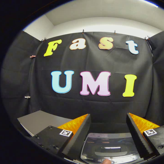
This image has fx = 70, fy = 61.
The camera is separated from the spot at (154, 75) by 597 mm.
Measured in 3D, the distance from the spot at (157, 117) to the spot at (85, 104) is 908 mm.
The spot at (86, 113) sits 848 mm from the camera.
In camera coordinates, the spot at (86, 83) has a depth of 872 mm.
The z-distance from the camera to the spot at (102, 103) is 808 mm.
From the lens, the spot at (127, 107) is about 711 mm away.
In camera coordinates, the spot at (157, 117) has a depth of 417 mm.
